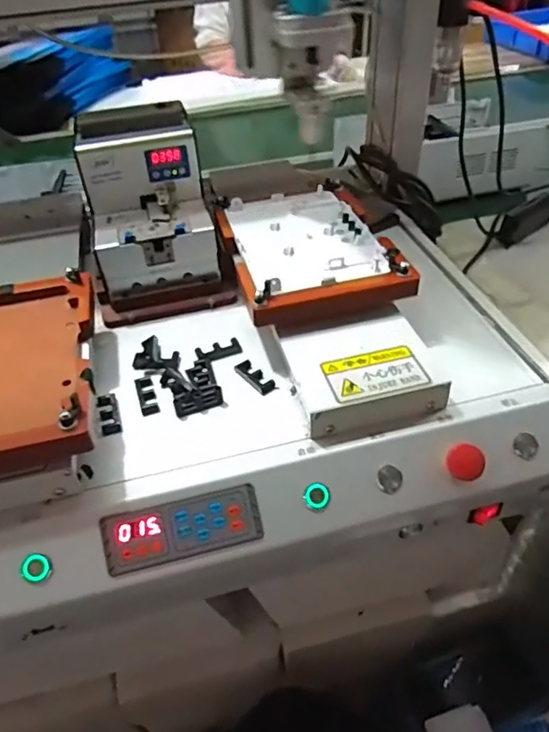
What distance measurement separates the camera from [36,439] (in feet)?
1.265

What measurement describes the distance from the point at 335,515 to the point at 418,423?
10.3cm

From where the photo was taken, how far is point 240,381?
19.82 inches

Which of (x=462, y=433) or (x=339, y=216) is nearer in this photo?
(x=462, y=433)

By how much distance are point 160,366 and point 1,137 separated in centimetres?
135.1

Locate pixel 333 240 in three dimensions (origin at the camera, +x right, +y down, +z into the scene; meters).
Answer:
(0.060, -0.128, 0.564)

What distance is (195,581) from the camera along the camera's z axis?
432 mm

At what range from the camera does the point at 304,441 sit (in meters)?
0.448

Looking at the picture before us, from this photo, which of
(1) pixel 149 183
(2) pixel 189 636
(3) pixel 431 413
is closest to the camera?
(3) pixel 431 413

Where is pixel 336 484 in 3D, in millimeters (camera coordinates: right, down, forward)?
(49, 93, 435)

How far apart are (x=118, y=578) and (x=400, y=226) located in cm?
52.1

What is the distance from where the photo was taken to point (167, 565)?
412 mm

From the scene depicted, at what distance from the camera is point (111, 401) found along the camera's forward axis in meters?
0.490

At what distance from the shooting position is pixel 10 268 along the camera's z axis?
0.641 m

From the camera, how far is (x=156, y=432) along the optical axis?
46.7 centimetres

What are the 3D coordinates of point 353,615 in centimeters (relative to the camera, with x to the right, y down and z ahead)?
(9.8, 31.1, 69.1)

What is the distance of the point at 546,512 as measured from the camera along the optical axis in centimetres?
62.9

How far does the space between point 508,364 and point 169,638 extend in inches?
19.53

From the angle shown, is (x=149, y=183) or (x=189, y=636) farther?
(x=189, y=636)

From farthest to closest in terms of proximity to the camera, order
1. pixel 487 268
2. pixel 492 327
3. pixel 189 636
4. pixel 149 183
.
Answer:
pixel 487 268 → pixel 189 636 → pixel 149 183 → pixel 492 327

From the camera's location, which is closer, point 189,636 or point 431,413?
point 431,413

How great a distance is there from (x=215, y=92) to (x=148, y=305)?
138.0 cm

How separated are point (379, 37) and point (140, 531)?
2.075 feet
